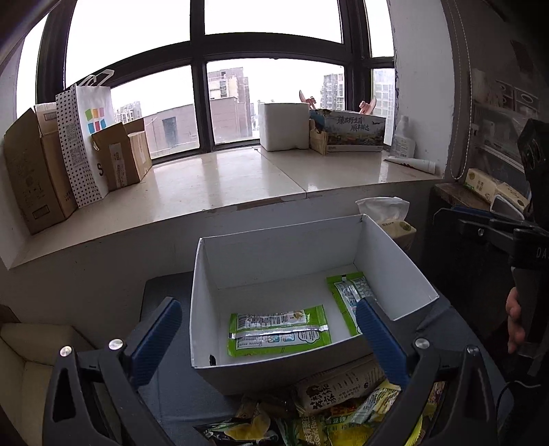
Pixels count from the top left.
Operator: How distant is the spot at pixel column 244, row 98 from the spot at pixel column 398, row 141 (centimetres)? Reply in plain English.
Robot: The vector from the spot at pixel column 398, row 141 to the spot at pixel column 244, row 98 has a length of 63.9 centimetres.
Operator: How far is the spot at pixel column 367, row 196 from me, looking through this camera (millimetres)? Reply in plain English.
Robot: The spot at pixel column 367, row 196 lies at roughly 456 millimetres from the camera.
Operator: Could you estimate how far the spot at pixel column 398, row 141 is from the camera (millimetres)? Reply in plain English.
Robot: Relative to the camera, the spot at pixel column 398, row 141 sits at a depth of 618 millimetres.
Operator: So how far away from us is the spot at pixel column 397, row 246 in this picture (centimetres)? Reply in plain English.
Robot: The distance from the camera to the spot at pixel column 397, row 246 is 27.1 centimetres.
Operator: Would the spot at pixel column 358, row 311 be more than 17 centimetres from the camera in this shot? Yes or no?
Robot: No
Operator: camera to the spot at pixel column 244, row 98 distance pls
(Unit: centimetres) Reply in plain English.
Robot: The depth of the spot at pixel column 244, row 98 is 74.4 centimetres.
